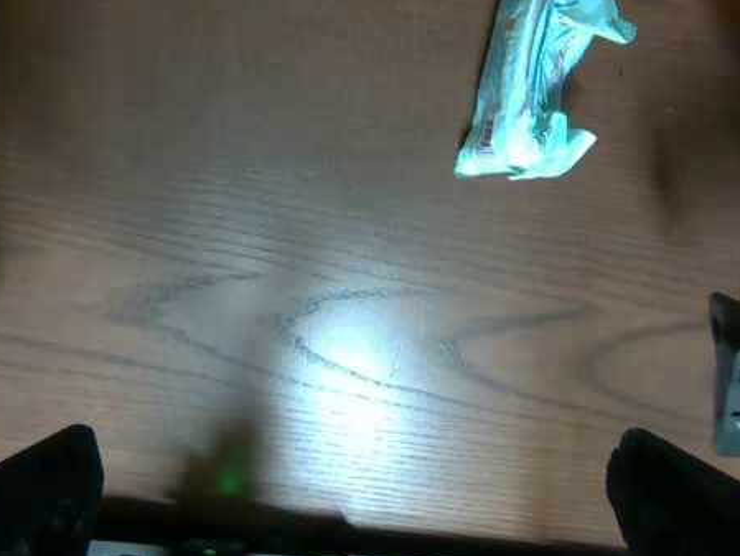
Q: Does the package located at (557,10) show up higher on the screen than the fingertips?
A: Yes.
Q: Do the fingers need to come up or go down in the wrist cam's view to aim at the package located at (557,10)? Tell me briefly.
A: Up.
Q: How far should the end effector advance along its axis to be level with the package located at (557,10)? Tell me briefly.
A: Estimated 20.3 cm.
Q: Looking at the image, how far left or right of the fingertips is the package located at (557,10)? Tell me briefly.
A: For the package located at (557,10): 9.5 cm right.
